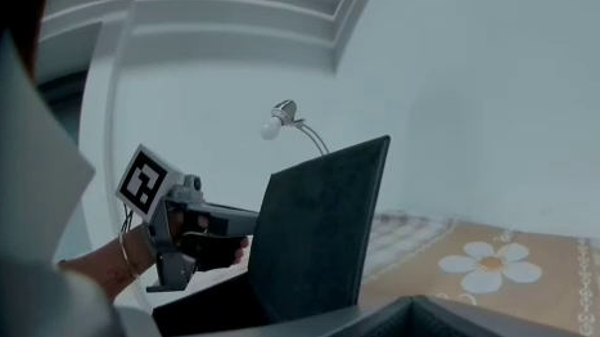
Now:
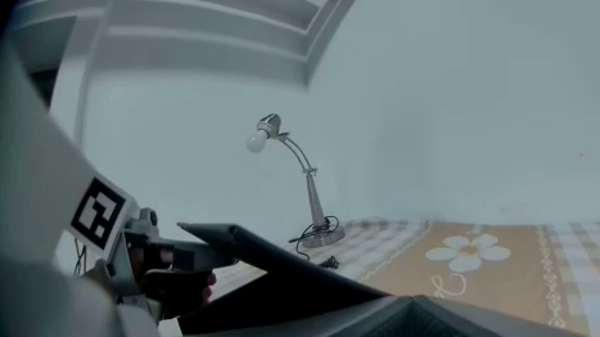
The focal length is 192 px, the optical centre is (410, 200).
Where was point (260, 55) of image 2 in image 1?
[285, 43]
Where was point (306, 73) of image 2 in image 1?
[334, 59]
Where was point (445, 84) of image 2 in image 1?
[476, 62]
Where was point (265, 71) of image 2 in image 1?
[290, 58]
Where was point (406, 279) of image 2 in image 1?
[408, 292]
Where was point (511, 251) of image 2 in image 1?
[543, 270]
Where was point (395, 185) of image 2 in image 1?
[418, 177]
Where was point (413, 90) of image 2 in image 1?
[440, 71]
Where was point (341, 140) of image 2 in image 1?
[366, 127]
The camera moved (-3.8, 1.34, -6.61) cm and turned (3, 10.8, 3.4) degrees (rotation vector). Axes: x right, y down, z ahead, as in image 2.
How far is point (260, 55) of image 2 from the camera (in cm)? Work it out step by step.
In image 1: (285, 43)
Lens distortion: too large to triangulate
Estimated depth: about 61.3 cm
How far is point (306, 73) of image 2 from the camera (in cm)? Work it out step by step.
In image 1: (334, 59)
Lens distortion: too large to triangulate
Estimated depth: about 81.4 cm
